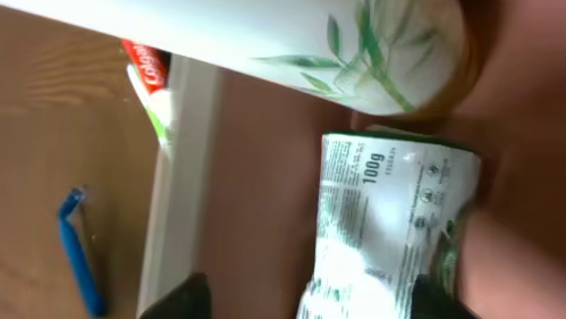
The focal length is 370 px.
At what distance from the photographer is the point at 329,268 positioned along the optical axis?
0.423 feet

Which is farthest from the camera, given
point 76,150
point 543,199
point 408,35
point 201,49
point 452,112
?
point 76,150

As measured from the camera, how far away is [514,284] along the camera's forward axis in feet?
0.391

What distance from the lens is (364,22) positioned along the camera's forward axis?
7.7cm

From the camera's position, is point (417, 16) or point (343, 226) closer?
point (417, 16)

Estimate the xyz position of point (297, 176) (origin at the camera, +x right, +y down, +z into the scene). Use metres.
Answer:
(0.006, 0.006, 0.136)

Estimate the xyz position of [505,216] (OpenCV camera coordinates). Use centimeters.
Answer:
(7.8, 2.0, 12.3)

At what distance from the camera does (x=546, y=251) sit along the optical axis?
0.375 feet

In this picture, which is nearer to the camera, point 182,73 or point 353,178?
point 182,73

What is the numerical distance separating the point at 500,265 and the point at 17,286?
511 mm

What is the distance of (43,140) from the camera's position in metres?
0.426

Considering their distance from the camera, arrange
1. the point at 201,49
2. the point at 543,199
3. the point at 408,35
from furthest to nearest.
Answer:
the point at 543,199 > the point at 408,35 > the point at 201,49

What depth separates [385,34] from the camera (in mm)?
83

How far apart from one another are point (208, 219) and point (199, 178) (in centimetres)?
1.2

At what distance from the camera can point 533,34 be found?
123 millimetres

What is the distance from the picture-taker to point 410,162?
116 millimetres

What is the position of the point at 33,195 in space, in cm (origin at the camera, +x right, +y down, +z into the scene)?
(-28.0, 4.1, 43.4)

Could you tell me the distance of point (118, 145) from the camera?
12.34 inches

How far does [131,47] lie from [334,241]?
217 millimetres

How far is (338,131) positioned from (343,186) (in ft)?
0.067

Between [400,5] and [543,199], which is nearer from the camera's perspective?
[400,5]

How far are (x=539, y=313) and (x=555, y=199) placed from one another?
1.51 inches

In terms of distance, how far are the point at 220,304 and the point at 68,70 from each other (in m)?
0.374
